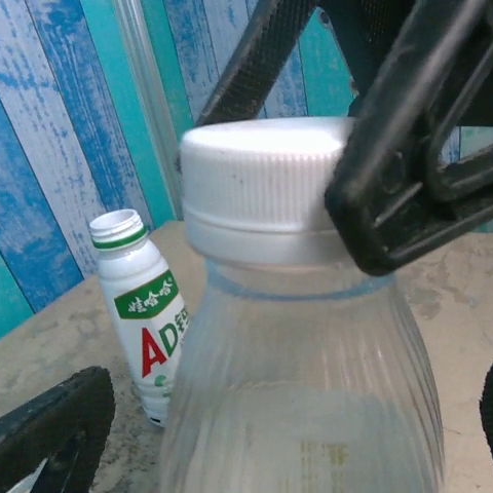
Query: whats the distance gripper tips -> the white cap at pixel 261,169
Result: 6.1 centimetres
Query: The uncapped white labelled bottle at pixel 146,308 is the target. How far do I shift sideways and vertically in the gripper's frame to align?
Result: Left 11.5 centimetres / down 10.9 centimetres
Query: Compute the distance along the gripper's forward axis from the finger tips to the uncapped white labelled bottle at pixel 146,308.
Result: 18.1 centimetres
